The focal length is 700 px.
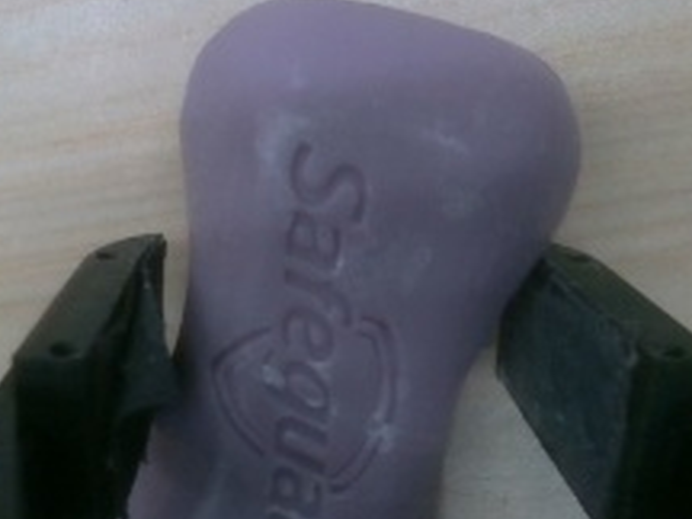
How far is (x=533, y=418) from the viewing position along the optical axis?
9.0cm

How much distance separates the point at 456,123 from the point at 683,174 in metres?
0.057

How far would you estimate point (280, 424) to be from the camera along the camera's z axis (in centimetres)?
7.9

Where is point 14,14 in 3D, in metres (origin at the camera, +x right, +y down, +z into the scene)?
(-0.054, -0.040, 0.106)

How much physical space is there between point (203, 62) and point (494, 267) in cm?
4.0

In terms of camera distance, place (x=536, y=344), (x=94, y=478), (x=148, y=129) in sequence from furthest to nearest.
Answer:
(x=148, y=129) > (x=536, y=344) > (x=94, y=478)

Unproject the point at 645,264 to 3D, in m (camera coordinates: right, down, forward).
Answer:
(0.047, 0.001, 0.116)

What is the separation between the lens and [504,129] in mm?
74

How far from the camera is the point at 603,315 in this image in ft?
0.248

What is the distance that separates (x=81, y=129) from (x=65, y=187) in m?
0.010

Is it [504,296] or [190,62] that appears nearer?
[504,296]

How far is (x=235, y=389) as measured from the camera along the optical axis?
0.079m

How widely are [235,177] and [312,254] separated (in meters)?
0.012

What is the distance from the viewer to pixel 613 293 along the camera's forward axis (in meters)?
0.080

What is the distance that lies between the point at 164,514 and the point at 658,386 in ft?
0.187

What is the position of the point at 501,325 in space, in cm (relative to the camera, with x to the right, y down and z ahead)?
(2.1, 0.9, 9.7)

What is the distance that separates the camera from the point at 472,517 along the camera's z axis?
12.6cm

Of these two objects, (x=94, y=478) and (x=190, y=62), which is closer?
(x=94, y=478)

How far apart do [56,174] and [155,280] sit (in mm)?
37

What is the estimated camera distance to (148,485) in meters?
0.086

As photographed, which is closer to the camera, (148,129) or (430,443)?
(430,443)

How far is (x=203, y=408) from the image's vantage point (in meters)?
0.081

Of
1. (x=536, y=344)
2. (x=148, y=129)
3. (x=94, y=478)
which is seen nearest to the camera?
(x=94, y=478)
